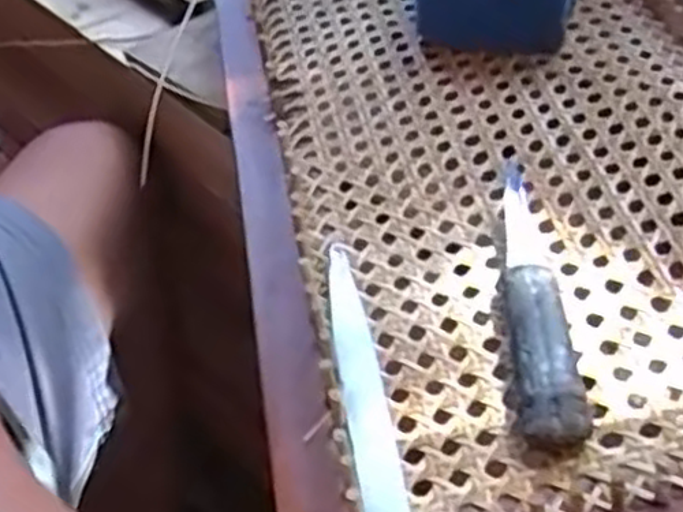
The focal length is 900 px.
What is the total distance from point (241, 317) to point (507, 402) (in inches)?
17.25

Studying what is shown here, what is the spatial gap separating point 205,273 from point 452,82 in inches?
12.69

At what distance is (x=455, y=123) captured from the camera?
0.490m

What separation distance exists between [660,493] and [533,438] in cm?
4.9

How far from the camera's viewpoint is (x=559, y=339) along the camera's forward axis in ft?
1.176

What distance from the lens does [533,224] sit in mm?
423

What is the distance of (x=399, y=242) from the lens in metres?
0.429

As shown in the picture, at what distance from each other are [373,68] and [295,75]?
0.047 metres

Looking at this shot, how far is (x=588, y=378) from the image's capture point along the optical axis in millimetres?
353

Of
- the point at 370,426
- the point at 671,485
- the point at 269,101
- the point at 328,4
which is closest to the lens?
the point at 671,485

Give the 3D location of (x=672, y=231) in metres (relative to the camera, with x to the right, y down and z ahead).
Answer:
(0.155, -0.011, 0.407)

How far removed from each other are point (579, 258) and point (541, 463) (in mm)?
111

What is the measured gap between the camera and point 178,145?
666 mm

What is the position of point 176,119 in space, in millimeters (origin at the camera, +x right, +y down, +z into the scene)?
(-114, -96, 641)

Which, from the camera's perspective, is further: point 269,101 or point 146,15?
point 146,15

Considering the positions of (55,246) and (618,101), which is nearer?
(618,101)

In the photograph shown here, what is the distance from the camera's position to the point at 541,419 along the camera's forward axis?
1.076 feet

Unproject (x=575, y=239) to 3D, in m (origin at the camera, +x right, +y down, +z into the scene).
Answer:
(0.110, -0.008, 0.411)

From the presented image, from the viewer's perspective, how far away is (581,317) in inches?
14.86

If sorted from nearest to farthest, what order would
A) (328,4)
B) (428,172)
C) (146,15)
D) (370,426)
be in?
(370,426) → (428,172) → (328,4) → (146,15)

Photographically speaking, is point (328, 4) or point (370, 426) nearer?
point (370, 426)

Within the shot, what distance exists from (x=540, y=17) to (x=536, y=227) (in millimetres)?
157

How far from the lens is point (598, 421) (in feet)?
1.118
